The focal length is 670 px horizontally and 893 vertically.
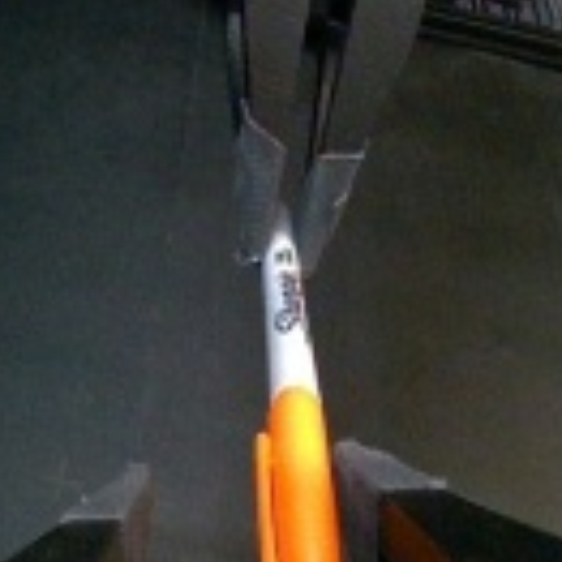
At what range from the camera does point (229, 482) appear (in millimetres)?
339

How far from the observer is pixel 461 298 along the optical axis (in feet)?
1.473

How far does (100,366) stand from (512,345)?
0.255 meters

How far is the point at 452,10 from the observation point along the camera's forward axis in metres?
0.633

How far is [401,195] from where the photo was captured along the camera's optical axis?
496mm

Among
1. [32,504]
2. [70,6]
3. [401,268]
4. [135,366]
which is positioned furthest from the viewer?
[70,6]

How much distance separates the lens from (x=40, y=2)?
546mm

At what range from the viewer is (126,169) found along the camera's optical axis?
455mm

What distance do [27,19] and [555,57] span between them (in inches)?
17.95

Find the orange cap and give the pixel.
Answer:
(302, 529)

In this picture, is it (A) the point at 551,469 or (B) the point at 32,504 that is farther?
(A) the point at 551,469

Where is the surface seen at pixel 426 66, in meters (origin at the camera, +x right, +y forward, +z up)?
(0.123, 0.600, 0.135)

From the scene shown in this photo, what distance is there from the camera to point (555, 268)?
484 millimetres

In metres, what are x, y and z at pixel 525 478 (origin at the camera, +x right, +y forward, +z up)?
(0.136, 0.378, -0.083)

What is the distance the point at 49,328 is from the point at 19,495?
82mm

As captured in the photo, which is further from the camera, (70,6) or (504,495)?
(70,6)

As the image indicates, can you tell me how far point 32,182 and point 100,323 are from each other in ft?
0.336

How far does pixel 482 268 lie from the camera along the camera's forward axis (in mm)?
469

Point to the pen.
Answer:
(289,336)
